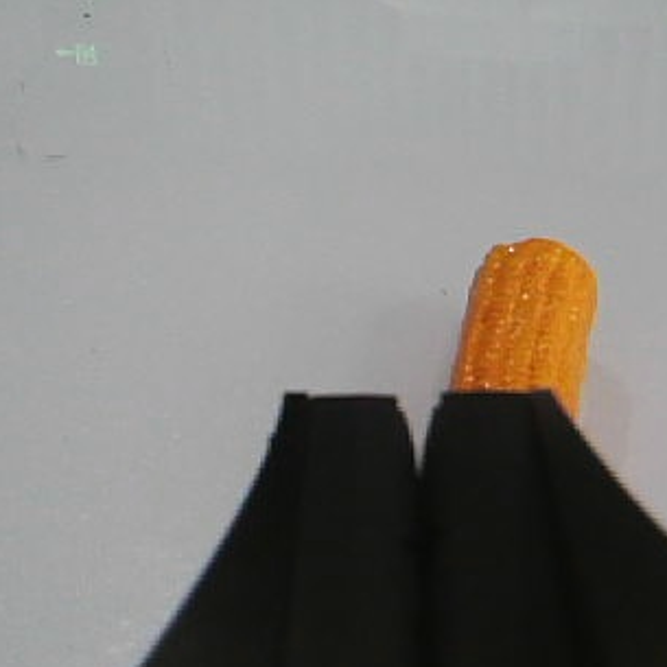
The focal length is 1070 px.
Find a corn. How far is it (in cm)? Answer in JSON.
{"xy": [532, 300], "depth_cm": 37.0}
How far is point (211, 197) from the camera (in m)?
0.519
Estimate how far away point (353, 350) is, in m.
0.413
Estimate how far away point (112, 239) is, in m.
0.487
